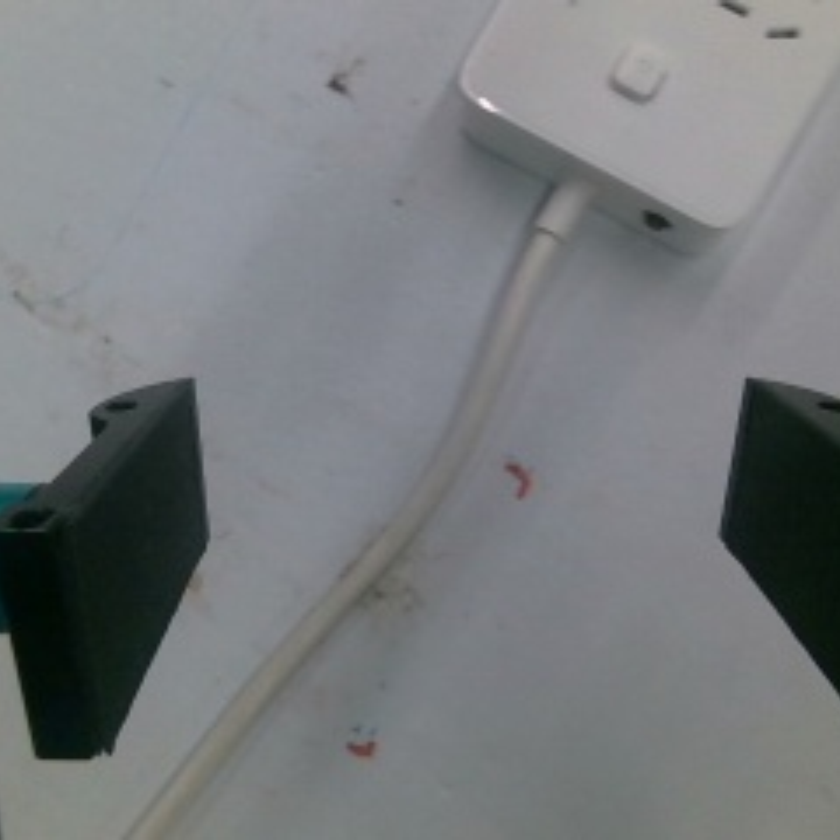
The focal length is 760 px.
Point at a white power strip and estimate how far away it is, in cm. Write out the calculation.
Pixel: (649, 96)
Edges: (467, 126), (799, 126)
Size in pixels = 799 − 467 = 332 px
True size ≈ 8.7 cm
Depth = focal length × true size ÷ size in pixels = 760 × 8.7 ÷ 332 = 19.9 cm
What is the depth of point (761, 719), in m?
0.21
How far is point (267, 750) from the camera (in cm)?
23.3
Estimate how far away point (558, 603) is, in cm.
22.3
